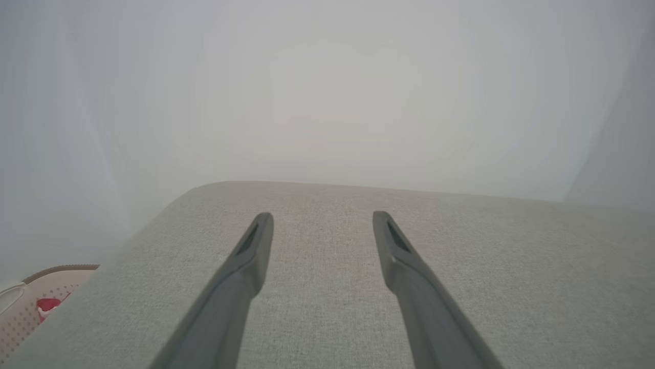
Q1. How far away from the viewer does point 255,142 sit (inches)?
A1. ~26.6 inches

Q2. What's the depth of point 594,332 in this frame (inches)?
A2. ~8.4 inches

Q3. What's farther from the viewpoint: point 124,292 or point 417,144?
A3. point 417,144

Q4. At what distance from the camera does point 508,233 appear (inches)?
A4. ~12.7 inches

Q5. how far behind point 151,74, depth-wise, is point 140,217 (inches)?
A5. ~8.2 inches

Q6. How far from point 140,217 is point 255,142 (inches)?
A6. ~19.3 inches

